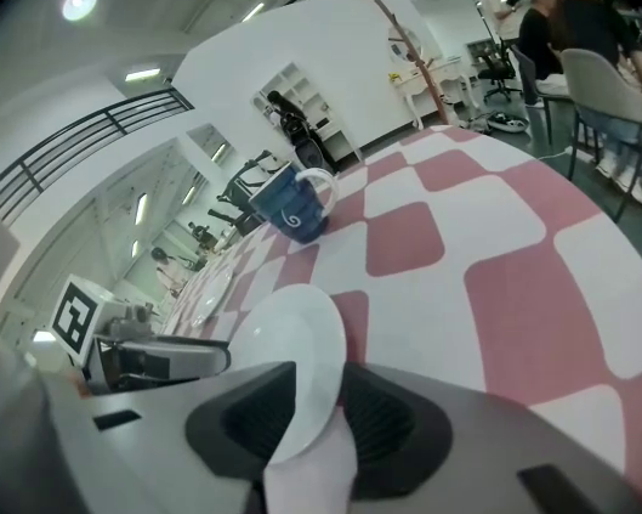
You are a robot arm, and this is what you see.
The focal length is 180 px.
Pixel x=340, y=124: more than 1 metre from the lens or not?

yes

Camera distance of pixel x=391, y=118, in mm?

2581 millimetres

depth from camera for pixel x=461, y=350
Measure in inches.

2.9 inches

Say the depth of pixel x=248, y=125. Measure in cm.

292.7 centimetres

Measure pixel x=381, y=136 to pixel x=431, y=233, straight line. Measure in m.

3.533 metres

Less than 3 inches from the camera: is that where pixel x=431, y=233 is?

no

